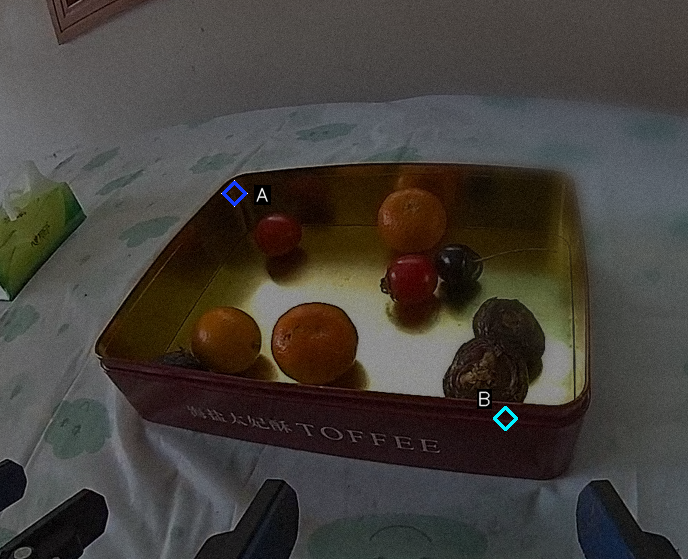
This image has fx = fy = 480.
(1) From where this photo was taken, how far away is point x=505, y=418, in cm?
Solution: 15.4 centimetres
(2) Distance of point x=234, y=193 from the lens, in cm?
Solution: 34.7 centimetres
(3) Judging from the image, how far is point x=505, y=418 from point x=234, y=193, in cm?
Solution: 26.2 centimetres
